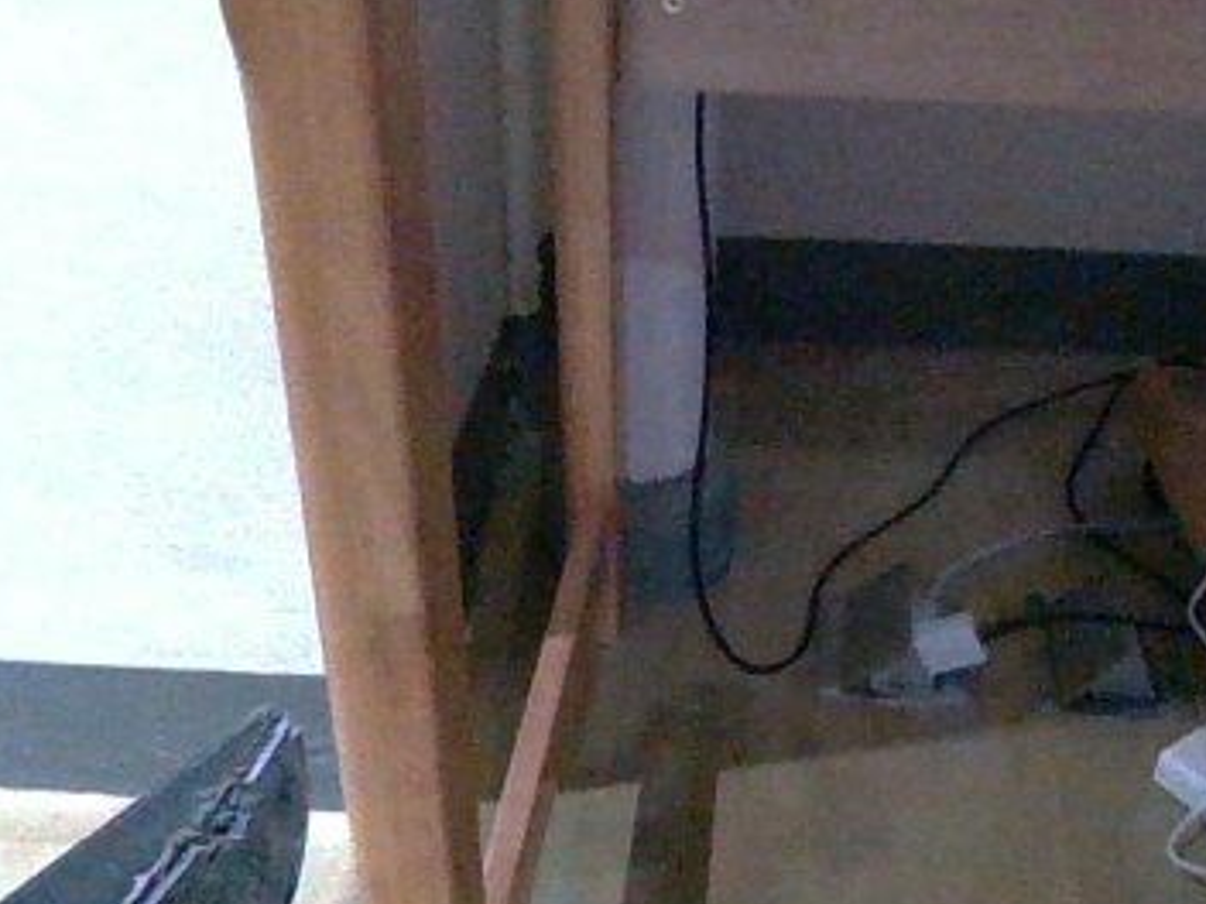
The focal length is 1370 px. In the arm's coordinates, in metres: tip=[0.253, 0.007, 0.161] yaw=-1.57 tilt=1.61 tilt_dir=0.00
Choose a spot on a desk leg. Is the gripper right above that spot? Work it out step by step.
Desk leg: at (368, 498)
Spot straight below the gripper: below the picture
Gap right in the picture ~ -0.109 m
Gap up in the picture ~ 0.276 m
Picture right, in the arm's axes = (cos(yaw), sin(yaw)) = (cos(-1.57), sin(-1.57)) = (0.001, -1.000)
Picture up, in the arm's axes = (-sin(yaw), cos(yaw)) = (1.000, 0.001)
Move = gap right * picture right + gap up * picture up = -0.109 * (0.001, -1.000) + 0.276 * (1.000, 0.001) = (0.276, 0.109) m
Goal = tip + move = (0.253, 0.007) + (0.276, 0.109) = (0.529, 0.116) m
Distance to move = sqrt(0.276**2 + 0.109**2) = 0.297 m
Lined up (within 0.02 m)? 0.297 >= 0.02, so no
